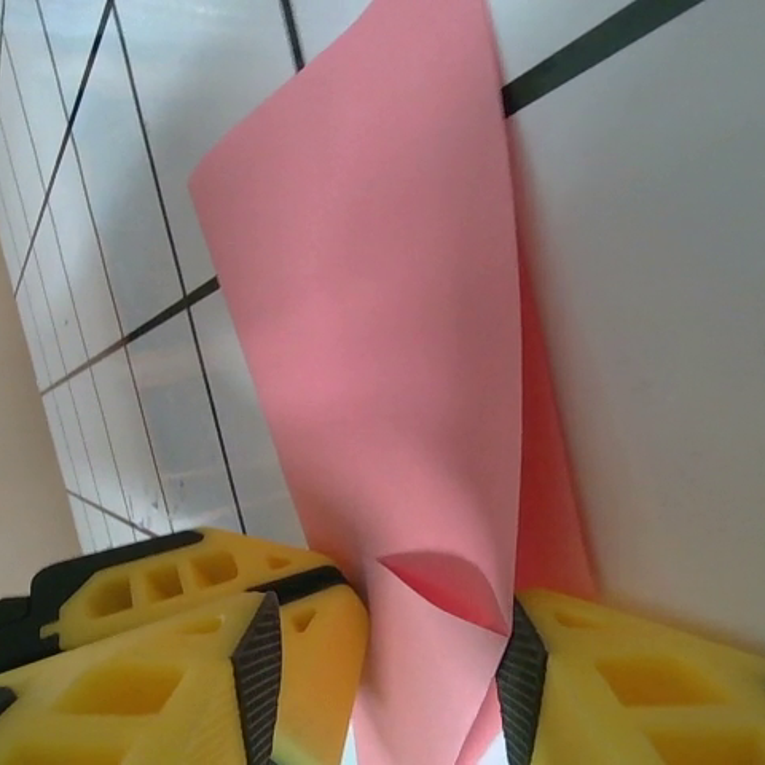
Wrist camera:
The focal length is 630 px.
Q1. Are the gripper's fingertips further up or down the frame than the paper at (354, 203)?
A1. down

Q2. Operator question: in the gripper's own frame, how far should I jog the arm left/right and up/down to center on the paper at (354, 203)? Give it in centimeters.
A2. 0.6 cm left, then 5.1 cm up

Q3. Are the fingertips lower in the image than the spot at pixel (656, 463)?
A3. yes

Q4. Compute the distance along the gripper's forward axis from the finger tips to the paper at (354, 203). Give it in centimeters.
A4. 5.1 cm

